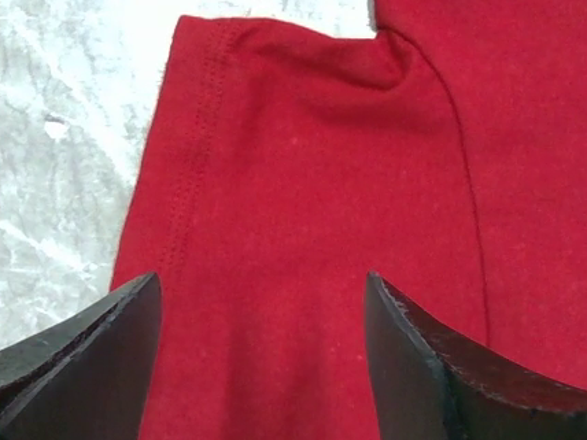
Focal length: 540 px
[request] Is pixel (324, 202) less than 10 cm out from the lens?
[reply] No
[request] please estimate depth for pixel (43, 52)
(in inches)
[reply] 8 in
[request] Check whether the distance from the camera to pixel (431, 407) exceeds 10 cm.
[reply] No
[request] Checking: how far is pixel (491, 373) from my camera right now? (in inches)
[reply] 3 in
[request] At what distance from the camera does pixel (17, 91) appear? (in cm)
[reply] 21 cm
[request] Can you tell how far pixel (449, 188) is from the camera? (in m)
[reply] 0.21 m
